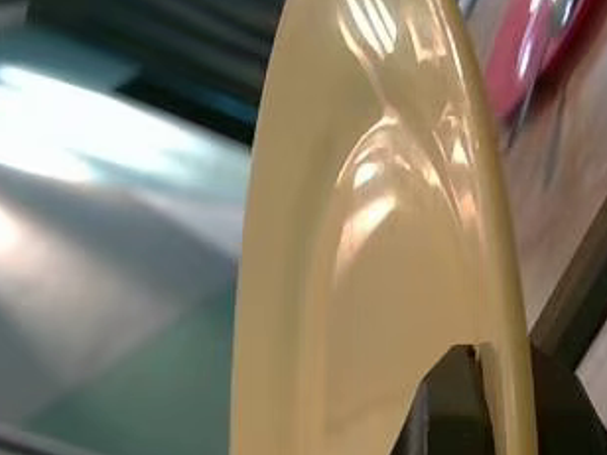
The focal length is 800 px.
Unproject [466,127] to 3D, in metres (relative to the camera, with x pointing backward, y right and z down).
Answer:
(-0.087, 0.018, -0.011)

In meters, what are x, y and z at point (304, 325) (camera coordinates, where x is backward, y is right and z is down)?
(-0.195, 0.001, 0.024)

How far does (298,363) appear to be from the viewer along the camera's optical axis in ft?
0.644

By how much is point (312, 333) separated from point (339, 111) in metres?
0.053

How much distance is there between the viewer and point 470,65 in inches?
3.52

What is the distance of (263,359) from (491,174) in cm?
13.5

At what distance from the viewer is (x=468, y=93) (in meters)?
0.088

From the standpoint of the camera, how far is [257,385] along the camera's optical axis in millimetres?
208

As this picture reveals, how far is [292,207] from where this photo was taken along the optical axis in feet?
0.653

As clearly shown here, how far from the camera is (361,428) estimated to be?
0.164 metres

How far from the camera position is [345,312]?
0.574 feet

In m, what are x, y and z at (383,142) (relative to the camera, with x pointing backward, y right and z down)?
(-0.162, 0.017, -0.017)

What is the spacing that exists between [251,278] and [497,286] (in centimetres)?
14.1

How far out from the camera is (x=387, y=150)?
0.160 meters

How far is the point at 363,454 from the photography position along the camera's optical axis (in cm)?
16.3

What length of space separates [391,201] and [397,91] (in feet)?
0.072
